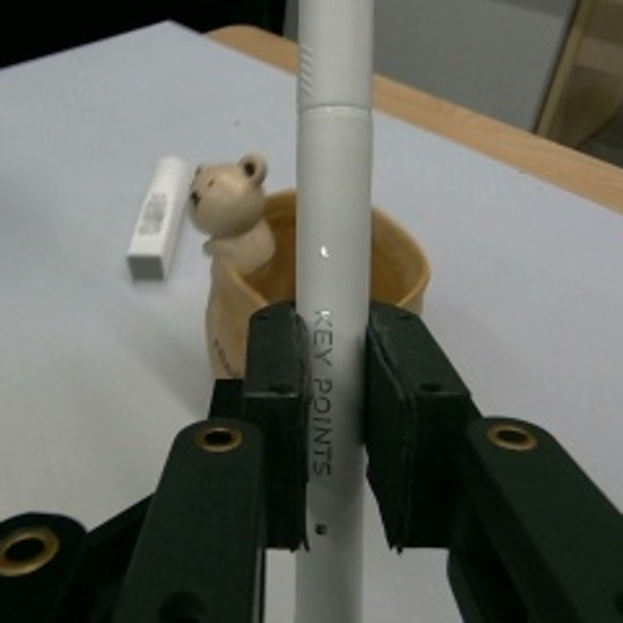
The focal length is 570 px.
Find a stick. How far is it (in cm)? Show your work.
Position in the image: (159, 219)
Endpoints: (139, 215), (179, 225)
Apparent span = √((179 - 139)² + (225 - 215)²) = 41 px
Real span ≈ 2.2 cm
Depth = focal length × real span / apparent span = 570 × 2.2 / 41 = 30.6 cm
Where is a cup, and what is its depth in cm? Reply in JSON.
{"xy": [393, 276], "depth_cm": 21.1}
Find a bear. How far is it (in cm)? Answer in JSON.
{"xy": [227, 198], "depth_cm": 18.0}
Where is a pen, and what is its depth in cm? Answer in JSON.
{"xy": [333, 260], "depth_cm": 9.2}
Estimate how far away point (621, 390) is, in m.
0.251
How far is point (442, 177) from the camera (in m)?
0.375
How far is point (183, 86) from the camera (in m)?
0.473
